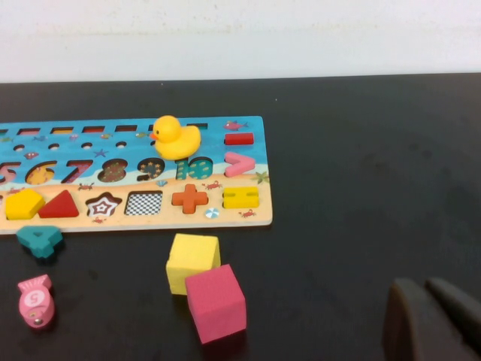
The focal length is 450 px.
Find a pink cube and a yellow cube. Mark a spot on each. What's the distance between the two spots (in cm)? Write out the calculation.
Pink cube: pixel (216, 302), depth: about 30.6 cm
Yellow cube: pixel (192, 261), depth: about 33.5 cm
Gap across the image: about 3.0 cm
Depth gap = 33.5 - 30.6 = 2.9 cm
Distance = sqrt(gap across the image^2 + depth gap^2) = sqrt(3.0^2 + 2.9^2) = 4.2 cm
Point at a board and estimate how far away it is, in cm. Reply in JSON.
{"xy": [255, 218], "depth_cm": 41.0}
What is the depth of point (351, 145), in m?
0.496
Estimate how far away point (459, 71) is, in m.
0.621
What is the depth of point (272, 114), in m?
0.544
